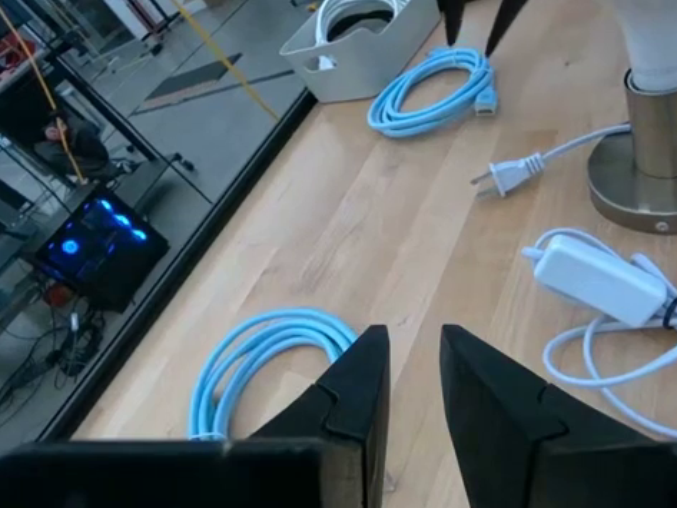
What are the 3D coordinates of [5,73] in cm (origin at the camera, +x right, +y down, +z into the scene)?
(-169.7, -92.0, 246.5)

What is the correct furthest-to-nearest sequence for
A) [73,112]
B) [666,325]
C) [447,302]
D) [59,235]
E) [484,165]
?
[73,112] > [59,235] > [484,165] > [447,302] > [666,325]

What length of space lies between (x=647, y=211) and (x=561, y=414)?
9.90 inches

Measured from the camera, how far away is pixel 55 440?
43.5 centimetres

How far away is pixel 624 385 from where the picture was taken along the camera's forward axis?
222 mm

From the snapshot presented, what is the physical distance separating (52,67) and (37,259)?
3.661ft

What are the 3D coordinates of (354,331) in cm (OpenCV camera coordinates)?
(1.2, 5.7, 33.9)

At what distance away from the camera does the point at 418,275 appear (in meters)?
0.34

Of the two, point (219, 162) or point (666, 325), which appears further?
point (219, 162)

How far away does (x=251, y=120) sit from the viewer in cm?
306.3

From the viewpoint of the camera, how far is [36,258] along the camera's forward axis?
7.137 feet

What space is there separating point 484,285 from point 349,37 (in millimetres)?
340

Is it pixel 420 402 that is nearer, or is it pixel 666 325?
pixel 666 325

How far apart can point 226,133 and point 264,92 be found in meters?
0.44

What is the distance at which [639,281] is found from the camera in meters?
0.21

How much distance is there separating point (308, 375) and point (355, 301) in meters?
0.07

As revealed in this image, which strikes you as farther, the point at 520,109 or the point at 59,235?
the point at 59,235

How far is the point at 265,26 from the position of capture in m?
4.36

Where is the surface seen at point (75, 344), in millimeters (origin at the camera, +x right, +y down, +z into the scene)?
(-1304, 449, 2367)

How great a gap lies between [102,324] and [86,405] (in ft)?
7.09

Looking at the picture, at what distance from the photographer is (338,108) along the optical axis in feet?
1.96

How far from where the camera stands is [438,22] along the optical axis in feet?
1.97

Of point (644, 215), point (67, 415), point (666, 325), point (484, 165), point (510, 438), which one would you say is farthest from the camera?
point (67, 415)
